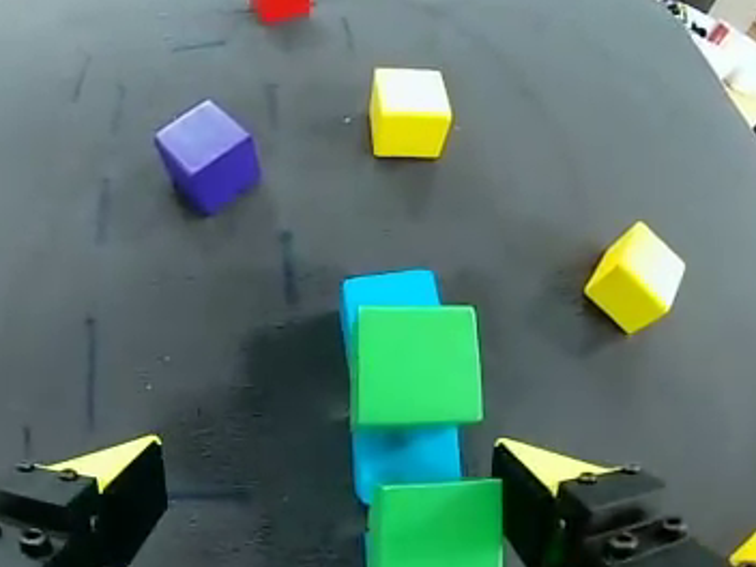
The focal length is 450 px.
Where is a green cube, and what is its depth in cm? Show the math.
Position in the image: (417, 366)
Edges: (353, 368), (480, 364)
Apparent size = √((480 − 353)² + (368 − 364)²) = 127 px
Real size ≈ 3.1 cm
Depth = focal length × real size / apparent size = 450 × 3.1 / 127 = 11.0 cm
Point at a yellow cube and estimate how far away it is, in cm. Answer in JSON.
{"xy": [636, 280], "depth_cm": 14.8}
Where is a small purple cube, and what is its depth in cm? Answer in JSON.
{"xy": [207, 151], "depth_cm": 16.5}
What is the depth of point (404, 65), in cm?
22.9
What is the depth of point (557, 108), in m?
0.221
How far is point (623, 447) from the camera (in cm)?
15.1
